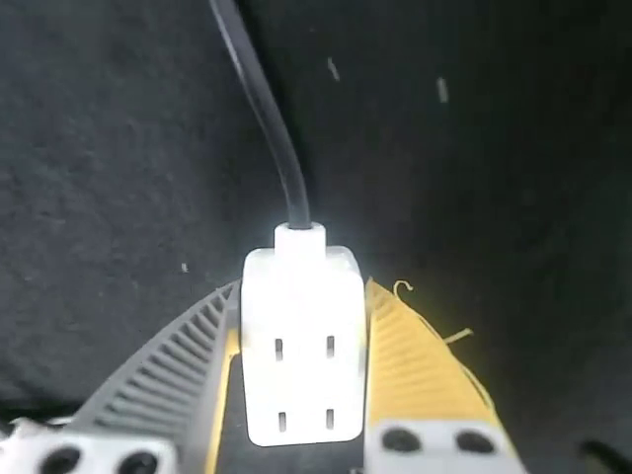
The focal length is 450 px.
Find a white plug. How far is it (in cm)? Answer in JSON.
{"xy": [303, 318], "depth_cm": 11.1}
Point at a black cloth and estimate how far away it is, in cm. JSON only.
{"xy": [488, 197], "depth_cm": 11.2}
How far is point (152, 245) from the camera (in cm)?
11.4
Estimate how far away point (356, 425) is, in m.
0.119
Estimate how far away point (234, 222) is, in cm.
11.1
